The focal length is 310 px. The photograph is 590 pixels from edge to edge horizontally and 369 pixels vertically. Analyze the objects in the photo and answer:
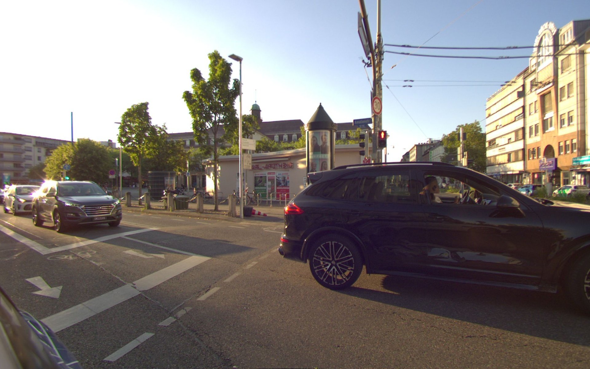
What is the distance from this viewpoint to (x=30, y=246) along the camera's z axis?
780 centimetres

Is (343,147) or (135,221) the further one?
(343,147)

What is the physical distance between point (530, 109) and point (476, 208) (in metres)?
56.3

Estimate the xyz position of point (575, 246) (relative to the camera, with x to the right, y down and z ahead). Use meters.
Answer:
(2.91, 0.63, 3.13)

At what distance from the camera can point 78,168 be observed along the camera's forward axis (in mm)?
37650

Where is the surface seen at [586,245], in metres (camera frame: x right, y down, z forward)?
(3.05, 0.62, 3.16)

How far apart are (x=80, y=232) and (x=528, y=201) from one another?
11.3m

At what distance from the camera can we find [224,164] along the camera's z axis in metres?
28.8

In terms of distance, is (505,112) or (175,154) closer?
(175,154)

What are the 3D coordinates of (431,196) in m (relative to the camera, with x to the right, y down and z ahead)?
(1.94, 0.17, 4.21)

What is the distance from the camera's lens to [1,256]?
6682 mm

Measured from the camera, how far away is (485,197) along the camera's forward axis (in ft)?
13.4

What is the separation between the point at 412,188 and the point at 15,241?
10.2m

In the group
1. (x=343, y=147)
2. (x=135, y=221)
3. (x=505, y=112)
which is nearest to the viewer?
(x=135, y=221)

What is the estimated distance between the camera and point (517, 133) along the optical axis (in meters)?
51.0

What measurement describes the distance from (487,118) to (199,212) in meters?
68.0

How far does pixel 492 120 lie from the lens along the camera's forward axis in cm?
6107

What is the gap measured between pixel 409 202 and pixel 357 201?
25.4 inches

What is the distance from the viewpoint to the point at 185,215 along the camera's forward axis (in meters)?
15.7

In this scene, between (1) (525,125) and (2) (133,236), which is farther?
(1) (525,125)

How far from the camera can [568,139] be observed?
37146 mm

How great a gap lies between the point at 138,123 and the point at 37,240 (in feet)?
47.5

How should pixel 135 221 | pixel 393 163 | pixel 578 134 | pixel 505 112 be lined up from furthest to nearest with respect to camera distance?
1. pixel 505 112
2. pixel 578 134
3. pixel 135 221
4. pixel 393 163
